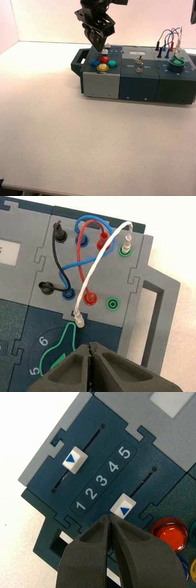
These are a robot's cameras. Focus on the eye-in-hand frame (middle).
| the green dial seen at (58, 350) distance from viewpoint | 27 centimetres |
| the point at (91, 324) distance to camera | 27 centimetres |
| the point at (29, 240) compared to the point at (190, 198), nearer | the point at (29, 240) |
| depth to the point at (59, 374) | 9 centimetres |
